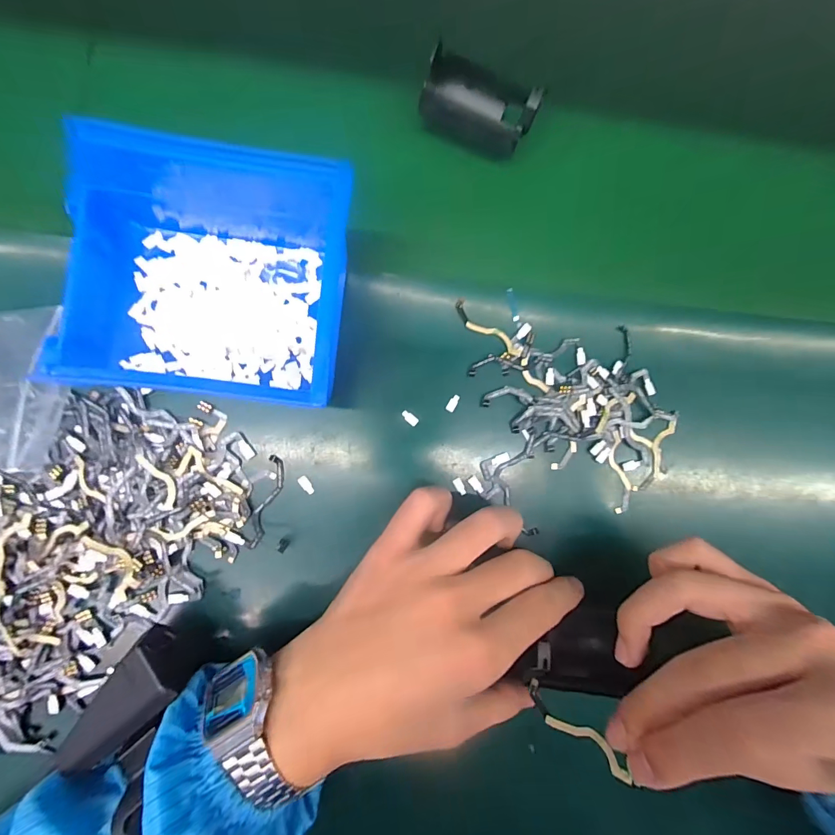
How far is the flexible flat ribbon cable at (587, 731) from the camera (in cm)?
18.9
